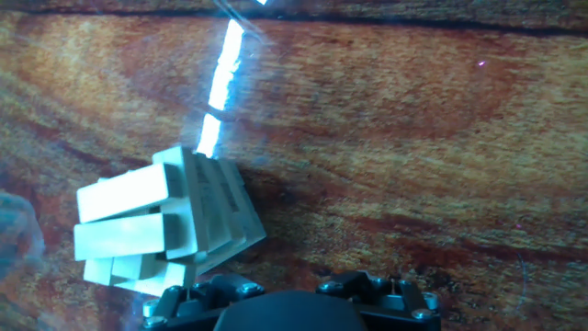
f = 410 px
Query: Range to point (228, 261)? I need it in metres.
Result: 0.368 metres.
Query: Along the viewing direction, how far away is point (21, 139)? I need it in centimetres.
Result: 48.3 centimetres.
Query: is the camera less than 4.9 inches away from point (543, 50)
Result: No.
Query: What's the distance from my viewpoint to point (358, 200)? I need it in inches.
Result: 13.1 inches.
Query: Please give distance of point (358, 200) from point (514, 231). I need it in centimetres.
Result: 11.1 centimetres.
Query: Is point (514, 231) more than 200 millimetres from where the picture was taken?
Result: Yes.
